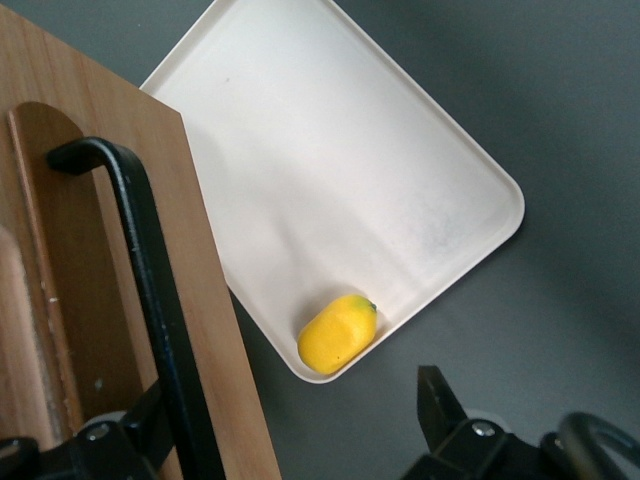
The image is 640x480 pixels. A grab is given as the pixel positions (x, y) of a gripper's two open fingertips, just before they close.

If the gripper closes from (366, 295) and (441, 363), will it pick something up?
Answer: No

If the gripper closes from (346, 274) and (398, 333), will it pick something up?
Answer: No

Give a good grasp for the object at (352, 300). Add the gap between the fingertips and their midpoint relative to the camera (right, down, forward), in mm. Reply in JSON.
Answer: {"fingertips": [[317, 300], [366, 360]], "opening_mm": 71, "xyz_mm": [15, 83, 358]}

